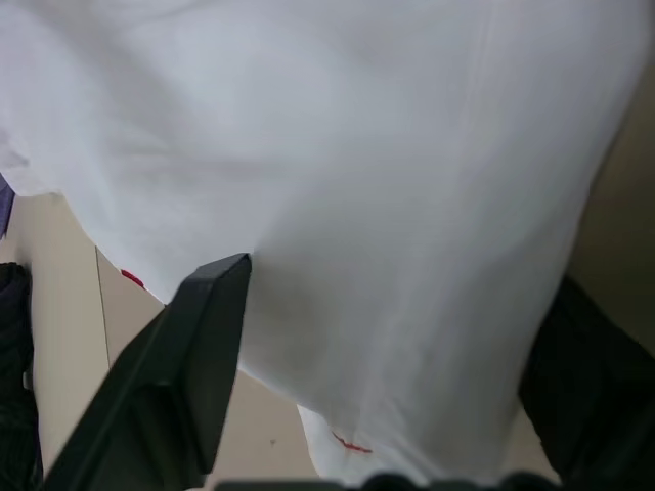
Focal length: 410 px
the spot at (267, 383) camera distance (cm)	10.6
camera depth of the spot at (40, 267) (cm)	36.7
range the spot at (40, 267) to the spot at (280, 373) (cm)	36.2
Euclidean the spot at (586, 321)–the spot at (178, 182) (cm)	10.6
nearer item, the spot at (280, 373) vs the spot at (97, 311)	spot at (280, 373)
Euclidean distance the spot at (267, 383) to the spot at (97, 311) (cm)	21.2
